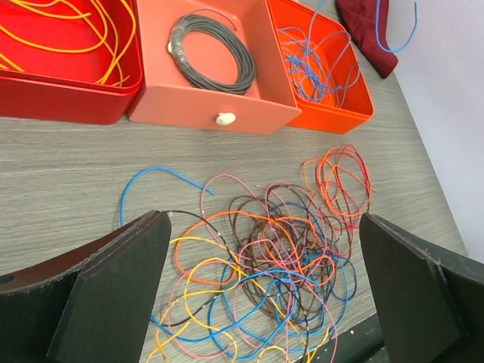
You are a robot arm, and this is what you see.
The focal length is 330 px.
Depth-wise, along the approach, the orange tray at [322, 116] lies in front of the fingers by 11.2 inches.
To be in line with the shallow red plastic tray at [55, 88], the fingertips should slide 6.1 inches left.
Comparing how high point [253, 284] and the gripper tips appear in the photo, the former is lower.
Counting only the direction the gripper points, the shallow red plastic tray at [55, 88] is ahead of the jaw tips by 5.0 inches.
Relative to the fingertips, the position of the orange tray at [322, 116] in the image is higher.
